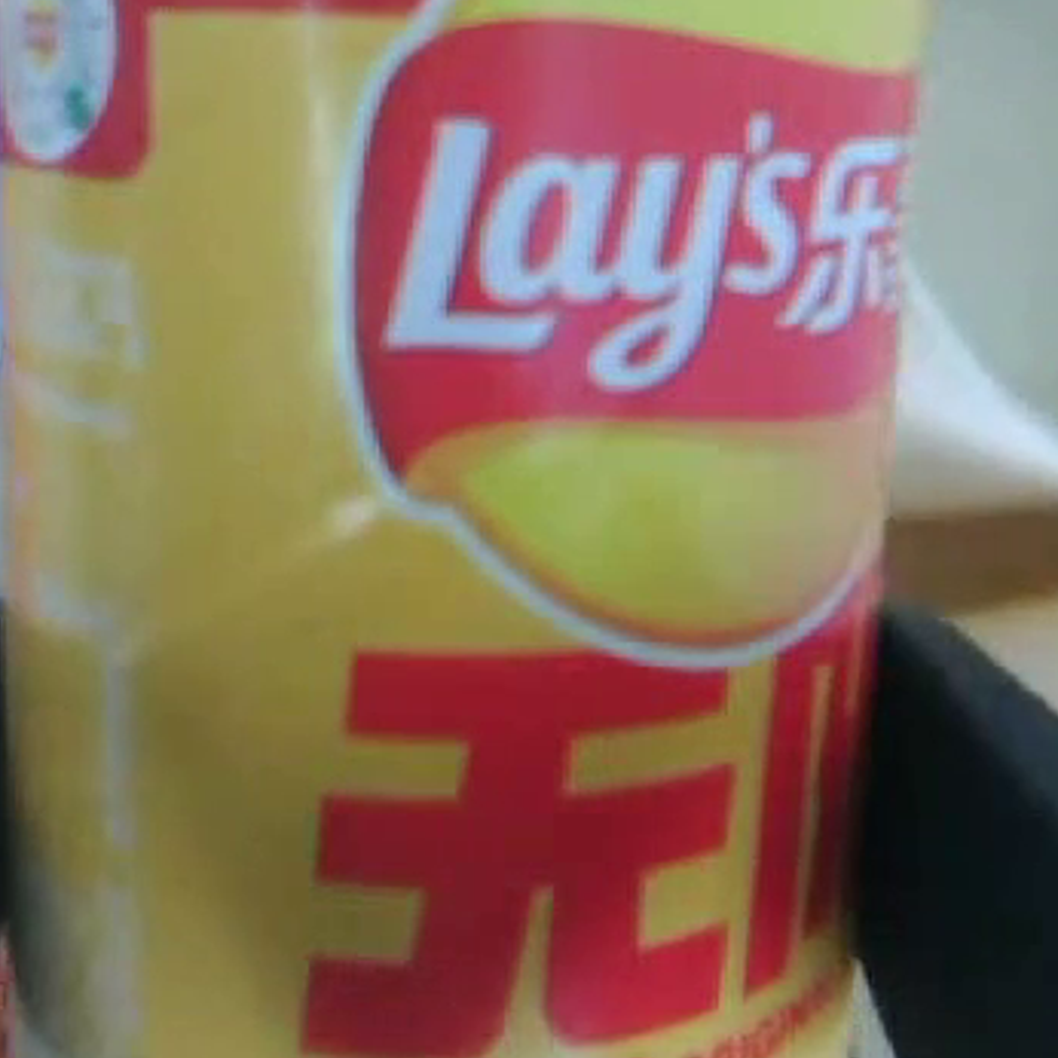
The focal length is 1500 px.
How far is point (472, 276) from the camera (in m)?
0.076
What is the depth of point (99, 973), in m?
0.088
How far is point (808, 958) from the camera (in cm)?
9.6
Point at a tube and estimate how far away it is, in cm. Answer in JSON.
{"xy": [457, 405], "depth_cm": 7.7}
